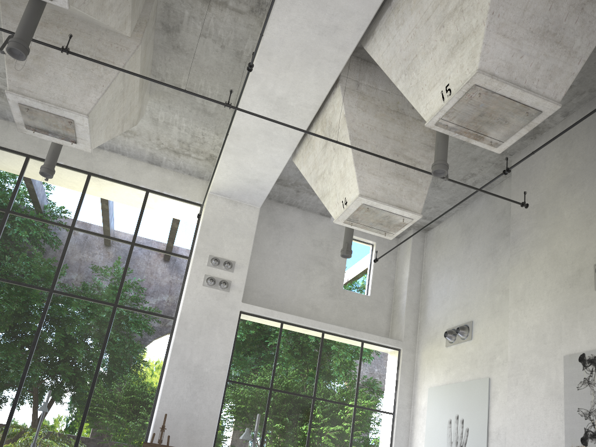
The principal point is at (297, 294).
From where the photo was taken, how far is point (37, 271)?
78.5ft

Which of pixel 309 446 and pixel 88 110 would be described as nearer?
pixel 88 110

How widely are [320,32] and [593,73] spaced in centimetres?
483

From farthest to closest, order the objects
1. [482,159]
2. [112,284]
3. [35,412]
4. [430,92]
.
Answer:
[112,284] > [35,412] > [482,159] > [430,92]

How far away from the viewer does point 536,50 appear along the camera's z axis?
5826 mm

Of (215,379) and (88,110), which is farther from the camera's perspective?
(215,379)

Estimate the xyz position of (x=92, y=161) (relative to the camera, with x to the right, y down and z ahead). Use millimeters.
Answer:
(-5365, -3481, 13369)

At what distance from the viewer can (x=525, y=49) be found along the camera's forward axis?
5.81 meters

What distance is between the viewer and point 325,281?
1460cm

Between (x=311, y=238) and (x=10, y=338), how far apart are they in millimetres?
16610

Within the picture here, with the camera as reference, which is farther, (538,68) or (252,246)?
(252,246)

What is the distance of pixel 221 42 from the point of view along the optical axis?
9.41 metres

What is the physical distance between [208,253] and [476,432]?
7.50 metres

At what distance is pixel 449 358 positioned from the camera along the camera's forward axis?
491 inches

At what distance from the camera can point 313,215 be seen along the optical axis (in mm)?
15042

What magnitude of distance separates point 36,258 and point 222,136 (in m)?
16.3

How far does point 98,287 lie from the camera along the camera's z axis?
27835 mm

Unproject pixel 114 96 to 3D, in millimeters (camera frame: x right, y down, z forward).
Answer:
(-2956, -3182, 8229)

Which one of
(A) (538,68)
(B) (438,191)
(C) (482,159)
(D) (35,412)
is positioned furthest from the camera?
(D) (35,412)

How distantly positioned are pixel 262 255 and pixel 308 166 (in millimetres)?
4117

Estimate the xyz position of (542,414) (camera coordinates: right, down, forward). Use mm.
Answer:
(4127, 2030, 8641)

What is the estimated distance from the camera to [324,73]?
8721 mm

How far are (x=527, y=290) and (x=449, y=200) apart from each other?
4.29 metres
